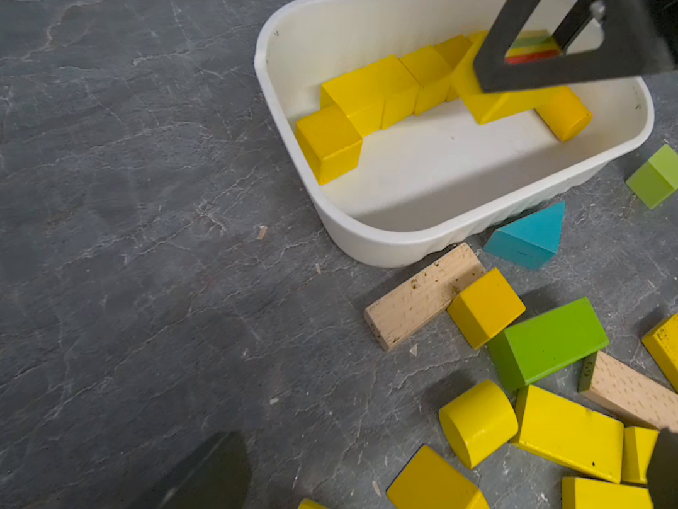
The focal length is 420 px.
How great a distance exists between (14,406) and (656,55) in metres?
0.291

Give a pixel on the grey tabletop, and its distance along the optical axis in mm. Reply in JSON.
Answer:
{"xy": [63, 179], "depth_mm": 278}

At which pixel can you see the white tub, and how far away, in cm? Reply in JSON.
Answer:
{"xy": [456, 167], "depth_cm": 28.8}

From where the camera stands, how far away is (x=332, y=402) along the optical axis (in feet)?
0.767

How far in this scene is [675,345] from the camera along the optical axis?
0.756 feet

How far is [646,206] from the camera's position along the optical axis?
0.935 ft

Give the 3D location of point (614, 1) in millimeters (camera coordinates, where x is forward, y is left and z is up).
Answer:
(109, -84, 74)

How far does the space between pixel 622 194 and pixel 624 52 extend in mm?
222

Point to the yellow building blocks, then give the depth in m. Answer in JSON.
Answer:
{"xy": [570, 433], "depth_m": 0.212}

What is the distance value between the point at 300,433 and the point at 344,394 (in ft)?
0.088

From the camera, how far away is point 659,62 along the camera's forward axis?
107 millimetres

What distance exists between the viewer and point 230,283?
0.257 meters

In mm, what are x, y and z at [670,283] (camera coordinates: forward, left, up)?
(261, -239, -22)

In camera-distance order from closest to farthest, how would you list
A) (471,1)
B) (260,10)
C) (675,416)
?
(675,416), (471,1), (260,10)

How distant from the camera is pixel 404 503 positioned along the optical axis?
209 millimetres

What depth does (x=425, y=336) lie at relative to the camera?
24.7 cm

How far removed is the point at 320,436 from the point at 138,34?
10.87 inches

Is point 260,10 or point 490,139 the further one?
point 260,10

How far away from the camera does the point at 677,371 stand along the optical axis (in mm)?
227

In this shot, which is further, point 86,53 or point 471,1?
point 86,53

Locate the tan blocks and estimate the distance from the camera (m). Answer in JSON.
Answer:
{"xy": [420, 298], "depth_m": 0.241}
